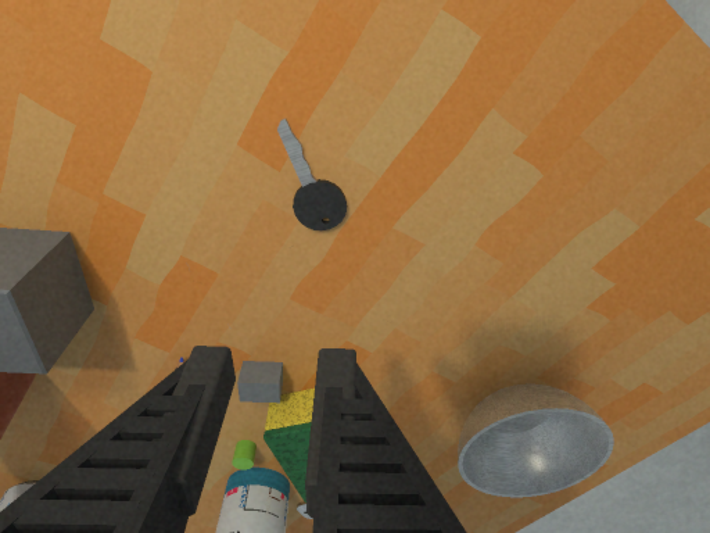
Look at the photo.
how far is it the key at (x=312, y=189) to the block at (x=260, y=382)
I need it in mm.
Straight line: 132 mm.
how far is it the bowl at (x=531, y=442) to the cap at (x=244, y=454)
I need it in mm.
Straight line: 216 mm.
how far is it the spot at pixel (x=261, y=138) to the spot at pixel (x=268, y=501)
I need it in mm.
Straight line: 279 mm.
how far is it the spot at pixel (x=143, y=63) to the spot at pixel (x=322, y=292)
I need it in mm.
Straight line: 144 mm.
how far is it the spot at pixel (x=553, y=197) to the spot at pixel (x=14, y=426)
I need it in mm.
Straight line: 400 mm.
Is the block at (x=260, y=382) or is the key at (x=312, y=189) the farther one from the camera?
My answer is the block.
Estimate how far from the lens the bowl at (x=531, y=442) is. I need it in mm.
The camera is 332 mm from the bowl at (x=531, y=442).
